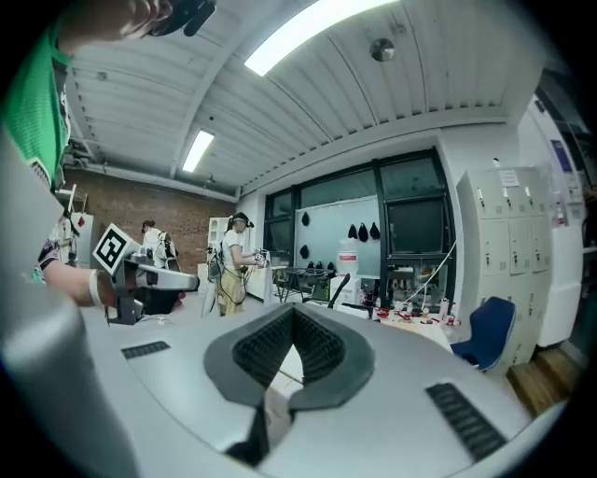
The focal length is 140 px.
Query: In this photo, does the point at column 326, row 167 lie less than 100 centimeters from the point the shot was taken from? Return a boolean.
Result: False
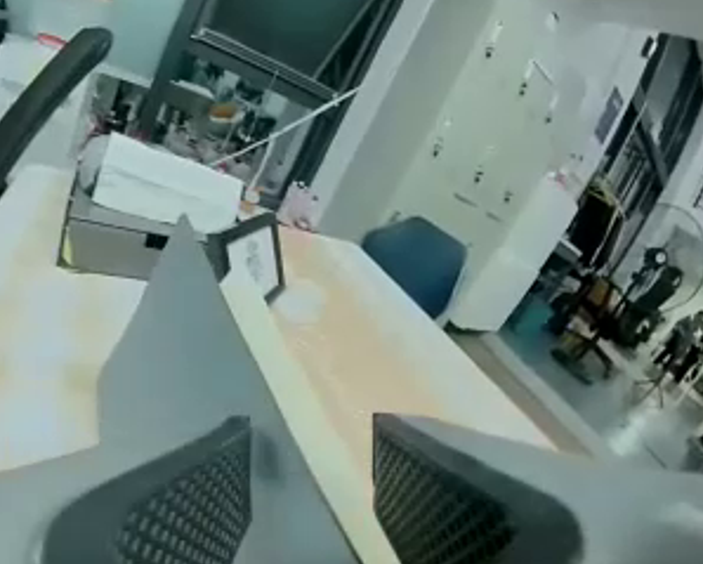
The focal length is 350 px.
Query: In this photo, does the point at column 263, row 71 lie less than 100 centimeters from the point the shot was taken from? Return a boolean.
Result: False
